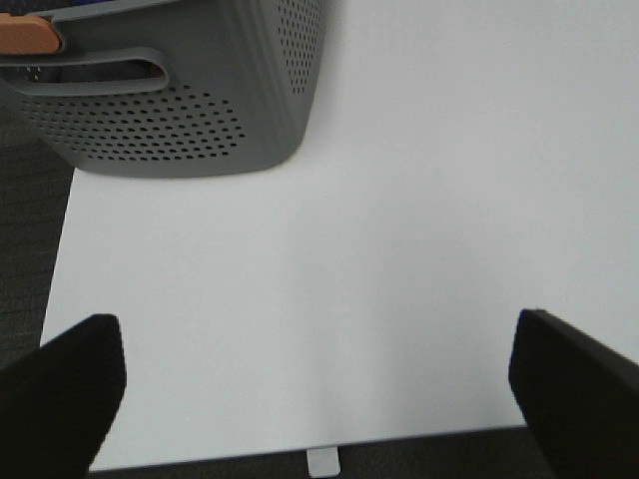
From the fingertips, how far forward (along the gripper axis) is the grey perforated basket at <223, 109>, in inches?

10.5 in

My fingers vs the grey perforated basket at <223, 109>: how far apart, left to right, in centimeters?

6.6 cm left

